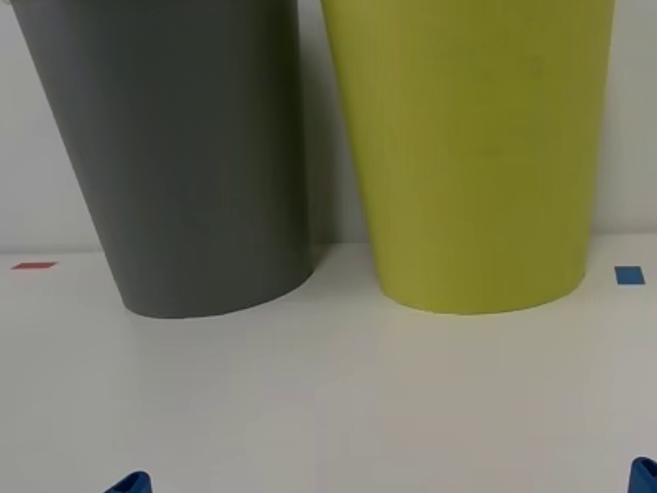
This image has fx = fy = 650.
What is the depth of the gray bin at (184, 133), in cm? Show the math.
True size: about 16.5 cm
Edges: (68, 149), (303, 138)
Size in pixels = sqrt((303 - 68)^2 + (149 - 138)^2) = 235 px
Distance = focal length * true size / size in pixels = 650 * 16.5 / 235 = 45.6 cm
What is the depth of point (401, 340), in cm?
41.1
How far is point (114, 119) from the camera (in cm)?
41.3
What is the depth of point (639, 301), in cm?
43.1
